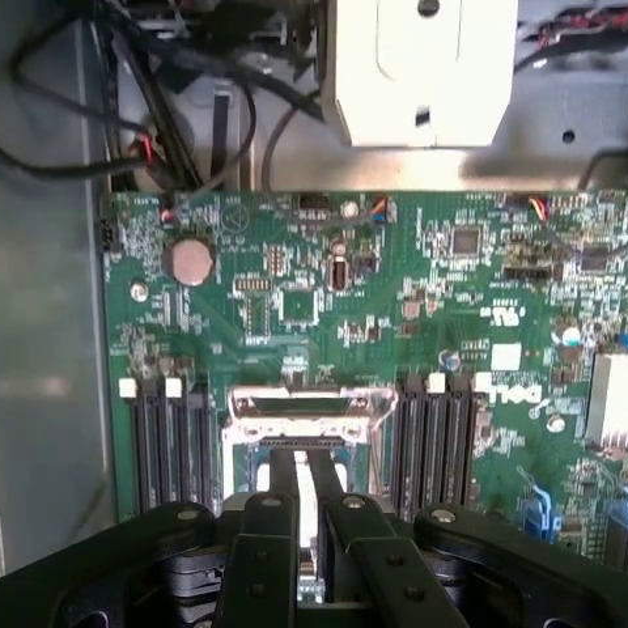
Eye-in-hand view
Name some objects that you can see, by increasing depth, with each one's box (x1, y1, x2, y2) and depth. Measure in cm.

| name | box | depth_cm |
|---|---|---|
| black cable | [8, 16, 148, 133] | 16.3 |
| black cable | [107, 8, 323, 120] | 17.2 |
| black memory slot | [141, 379, 164, 508] | 22.3 |
| black cable | [113, 27, 201, 190] | 22.8 |
| black cable | [260, 90, 319, 192] | 23.3 |
| black cable | [183, 81, 258, 207] | 23.5 |
| blue connector | [523, 484, 563, 543] | 23.6 |
| black memory slot | [127, 398, 153, 513] | 23.7 |
| black memory slot | [442, 375, 474, 505] | 23.7 |
| black memory slot | [398, 375, 425, 522] | 23.9 |
| black memory slot | [169, 395, 192, 501] | 23.9 |
| black memory slot | [190, 382, 212, 506] | 24.0 |
| black memory slot | [153, 381, 174, 505] | 24.2 |
| black memory slot | [420, 394, 447, 508] | 24.2 |

